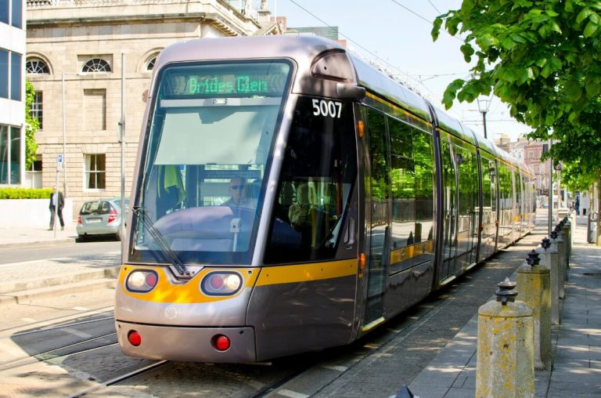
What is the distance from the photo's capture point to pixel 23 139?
3838cm

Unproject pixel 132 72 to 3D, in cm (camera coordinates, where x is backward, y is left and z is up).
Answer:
(-4934, 1032, 777)

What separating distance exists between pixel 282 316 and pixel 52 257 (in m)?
14.4

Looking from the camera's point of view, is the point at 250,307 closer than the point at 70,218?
Yes

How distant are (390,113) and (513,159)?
19.9m

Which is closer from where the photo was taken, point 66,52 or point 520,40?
point 520,40

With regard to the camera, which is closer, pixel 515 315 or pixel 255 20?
pixel 515 315

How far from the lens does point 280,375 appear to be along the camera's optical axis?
769 cm

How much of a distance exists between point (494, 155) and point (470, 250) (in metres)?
6.08

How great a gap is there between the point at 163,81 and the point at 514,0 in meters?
3.38

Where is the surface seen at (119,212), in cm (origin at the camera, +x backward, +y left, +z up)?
(-2950, 666, -50)

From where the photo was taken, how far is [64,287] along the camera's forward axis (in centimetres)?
1390

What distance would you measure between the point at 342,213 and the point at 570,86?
2.42m

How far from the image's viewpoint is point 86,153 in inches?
1993

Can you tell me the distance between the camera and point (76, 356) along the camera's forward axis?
8344 millimetres

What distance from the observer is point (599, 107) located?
1397 centimetres

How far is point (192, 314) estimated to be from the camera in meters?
6.80

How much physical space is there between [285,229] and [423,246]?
15.9 ft

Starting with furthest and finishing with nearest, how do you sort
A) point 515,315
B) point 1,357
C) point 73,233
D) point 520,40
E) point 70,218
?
point 70,218, point 73,233, point 1,357, point 520,40, point 515,315

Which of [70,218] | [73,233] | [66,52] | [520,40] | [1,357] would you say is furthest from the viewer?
[66,52]

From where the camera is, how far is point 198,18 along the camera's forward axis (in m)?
48.4

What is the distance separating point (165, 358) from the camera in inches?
275

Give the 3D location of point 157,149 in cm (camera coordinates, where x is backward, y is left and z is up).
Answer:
(-770, 137, 48)
